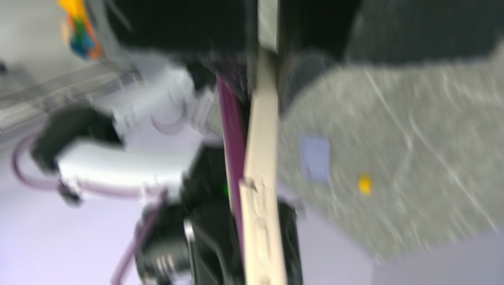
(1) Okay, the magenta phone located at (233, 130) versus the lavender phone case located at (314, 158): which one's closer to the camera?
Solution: The magenta phone.
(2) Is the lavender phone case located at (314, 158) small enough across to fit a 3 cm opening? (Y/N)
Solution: N.
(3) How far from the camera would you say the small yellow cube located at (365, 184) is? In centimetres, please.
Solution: 63.2 cm.
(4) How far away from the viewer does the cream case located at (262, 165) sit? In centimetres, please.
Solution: 9.5 cm.
